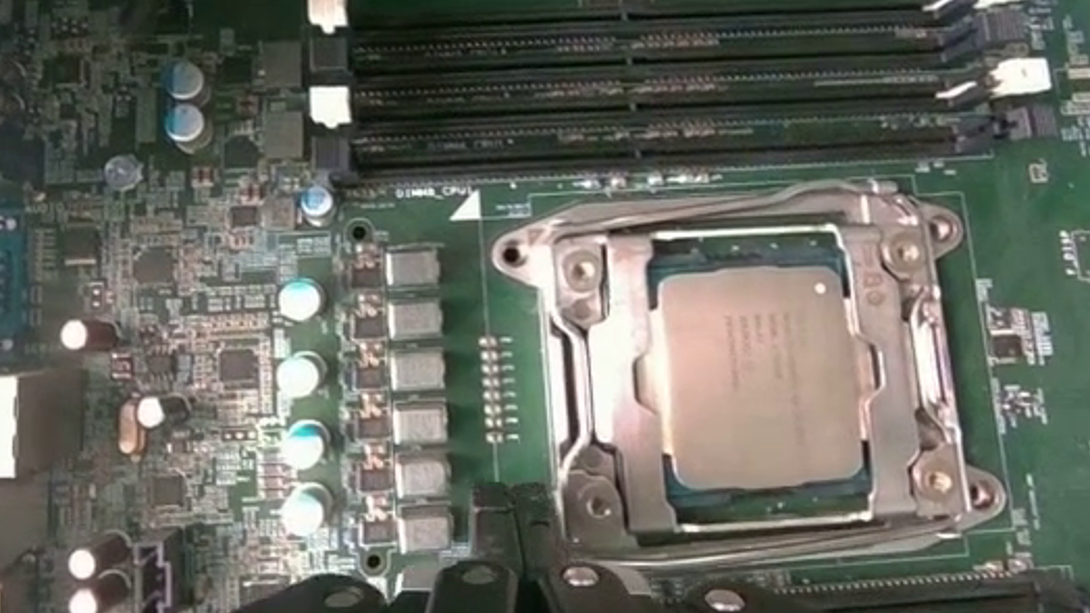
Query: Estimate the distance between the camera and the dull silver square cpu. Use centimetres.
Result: 16.4cm.
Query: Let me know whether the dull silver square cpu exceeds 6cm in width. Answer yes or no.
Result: No.
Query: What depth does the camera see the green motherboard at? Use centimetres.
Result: 17.5cm.
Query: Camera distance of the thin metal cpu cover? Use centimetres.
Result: 16.5cm.
